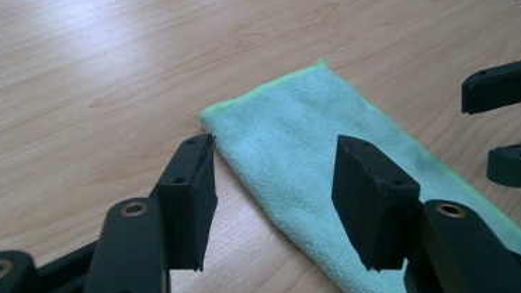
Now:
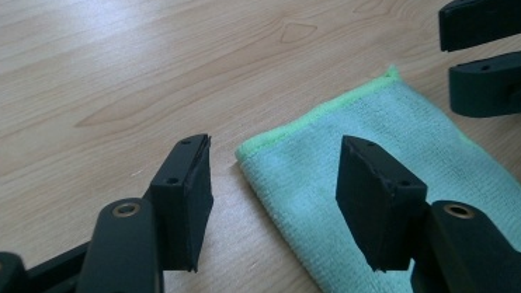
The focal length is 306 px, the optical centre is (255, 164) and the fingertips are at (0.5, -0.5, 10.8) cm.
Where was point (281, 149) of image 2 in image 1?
[230, 113]
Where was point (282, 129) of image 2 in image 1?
[232, 101]
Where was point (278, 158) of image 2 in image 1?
[228, 119]
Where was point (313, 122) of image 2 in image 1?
[254, 96]
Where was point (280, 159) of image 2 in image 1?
[229, 120]
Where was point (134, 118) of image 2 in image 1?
[129, 101]
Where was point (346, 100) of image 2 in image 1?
[280, 81]
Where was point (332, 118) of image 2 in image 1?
[268, 93]
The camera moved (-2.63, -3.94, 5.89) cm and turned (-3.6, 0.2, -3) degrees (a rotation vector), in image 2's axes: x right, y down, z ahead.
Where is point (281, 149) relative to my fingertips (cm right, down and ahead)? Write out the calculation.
In image 1: (230, 113)
Lens distortion: small
Corrected for the turn = (230, 113) rotated by (3.6, -0.2, 3) degrees = (232, 92)
Shift in y = 92 − 149 = -57 px
Pixels from centre = 92 − 164 = -72 px
Depth = (focal length × move down − pixels from centre × move ahead) ÷ shift = (306 × (-3.94) − (-72) × 5.89) ÷ (-57) = (-1205.64 − (-424.08)) ÷ (-57) = -781.56 ÷ (-57) = 13.7 cm
Right of the camera = (x − centre x) × depth ÷ focal length = (281 − 255) × 13.7 ÷ 306 = 1.2 cm
Down from the camera = (y − centre y) × depth ÷ focal length = (149 − 164) × 13.7 ÷ 306 = -0.7 cm
Offset = (right, down, depth) − fingertips = (1.2, -0.7, 13.7) − (0.5, -0.5, 10.8) = (0.7, -0.2, 2.9) cm
If I closed now, would that point be between the fingertips? no
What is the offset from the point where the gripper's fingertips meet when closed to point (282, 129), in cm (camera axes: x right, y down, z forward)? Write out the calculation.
In image 1: (232, 101)
Lens distortion: small
Corrected for the turn = (232, 101) rotated by (3.6, -0.2, 3) degrees = (234, 79)
Shift in y = 79 − 129 = -50 px
Pixels from centre = 79 − 164 = -85 px
Depth = (focal length × move down − pixels from centre × move ahead) ÷ shift = (306 × (-3.94) − (-85) × 5.89) ÷ (-50) = (-1205.64 − (-500.65)) ÷ (-50) = -704.99 ÷ (-50) = 14.1 cm
Right of the camera = (x − centre x) × depth ÷ focal length = (282 − 255) × 14.1 ÷ 306 = 1.2 cm
Down from the camera = (y − centre y) × depth ÷ focal length = (129 − 164) × 14.1 ÷ 306 = -1.6 cm
Offset = (right, down, depth) − fingertips = (1.2, -1.6, 14.1) − (0.5, -0.5, 10.8) = (0.7, -1.1, 3.3) cm
If I closed now, would that point be between the fingertips? no
